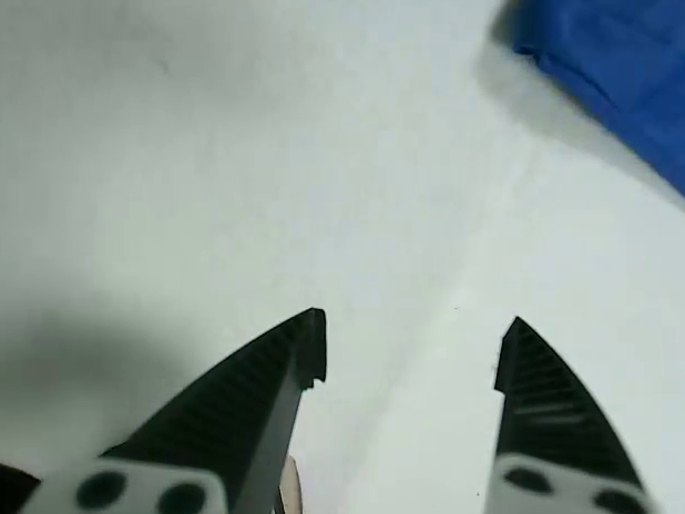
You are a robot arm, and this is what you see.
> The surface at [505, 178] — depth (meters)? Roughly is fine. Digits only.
0.25
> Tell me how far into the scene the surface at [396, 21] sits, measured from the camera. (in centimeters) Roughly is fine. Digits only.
23
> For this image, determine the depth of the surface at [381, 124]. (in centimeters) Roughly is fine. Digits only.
24
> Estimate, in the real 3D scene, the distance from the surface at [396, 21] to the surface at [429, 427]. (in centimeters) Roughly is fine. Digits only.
21
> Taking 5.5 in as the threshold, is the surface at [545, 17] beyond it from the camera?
yes
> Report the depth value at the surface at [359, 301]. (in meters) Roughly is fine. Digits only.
0.26
